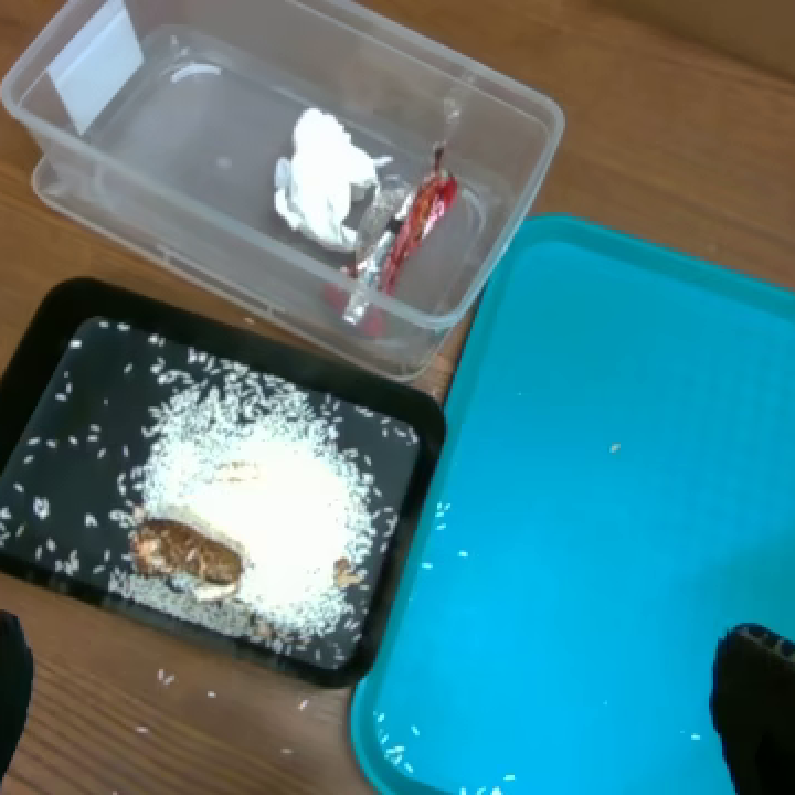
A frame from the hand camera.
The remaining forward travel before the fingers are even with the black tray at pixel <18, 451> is 31.8 centimetres.
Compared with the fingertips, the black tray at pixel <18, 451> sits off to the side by 22.4 centimetres to the left.
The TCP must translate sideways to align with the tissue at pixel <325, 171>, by 3.4 centimetres to the left.
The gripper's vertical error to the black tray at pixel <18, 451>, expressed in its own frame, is 15.5 centimetres down.
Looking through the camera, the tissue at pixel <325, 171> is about 49.2 centimetres away.
